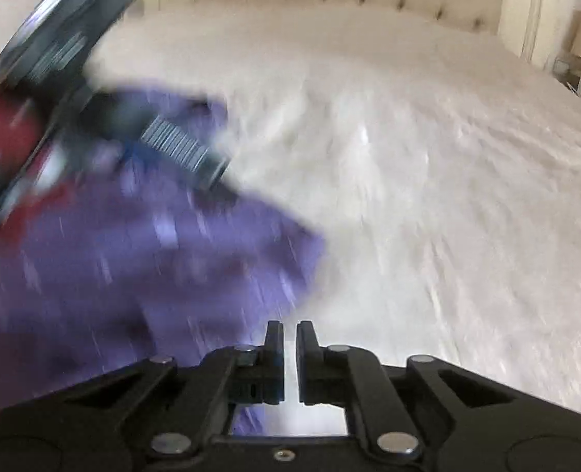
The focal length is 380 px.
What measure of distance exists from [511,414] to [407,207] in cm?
33.4

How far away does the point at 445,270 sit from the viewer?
306mm

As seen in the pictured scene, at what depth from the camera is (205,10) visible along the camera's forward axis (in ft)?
4.182

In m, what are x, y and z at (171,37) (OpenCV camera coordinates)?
(-0.359, -0.603, 1.015)

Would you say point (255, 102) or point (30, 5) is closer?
point (255, 102)

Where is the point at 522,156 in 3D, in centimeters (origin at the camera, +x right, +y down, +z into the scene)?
(34.4, -12.2, 48.9)

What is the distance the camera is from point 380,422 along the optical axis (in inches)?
2.47

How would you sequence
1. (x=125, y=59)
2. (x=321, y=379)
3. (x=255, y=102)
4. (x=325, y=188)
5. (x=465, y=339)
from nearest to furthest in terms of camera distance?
(x=321, y=379), (x=465, y=339), (x=325, y=188), (x=255, y=102), (x=125, y=59)

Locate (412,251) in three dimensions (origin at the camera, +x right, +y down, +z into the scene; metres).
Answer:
(0.107, 0.013, 0.325)

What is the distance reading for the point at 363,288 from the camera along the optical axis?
293 millimetres

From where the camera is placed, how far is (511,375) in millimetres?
224

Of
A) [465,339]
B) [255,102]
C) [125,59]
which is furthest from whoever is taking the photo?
[125,59]

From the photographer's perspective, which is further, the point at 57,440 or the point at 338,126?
the point at 338,126

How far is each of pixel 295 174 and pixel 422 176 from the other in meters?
0.149

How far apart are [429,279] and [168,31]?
3.852ft

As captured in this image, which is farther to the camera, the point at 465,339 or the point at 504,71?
the point at 504,71

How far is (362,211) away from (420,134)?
22.8 centimetres

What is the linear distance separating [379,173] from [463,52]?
0.852 m

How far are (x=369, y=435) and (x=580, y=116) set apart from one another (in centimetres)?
99.0

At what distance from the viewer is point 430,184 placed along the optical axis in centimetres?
41.3

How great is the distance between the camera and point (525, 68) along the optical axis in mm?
970

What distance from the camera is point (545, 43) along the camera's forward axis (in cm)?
117.8

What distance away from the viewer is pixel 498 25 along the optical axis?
119.8 cm
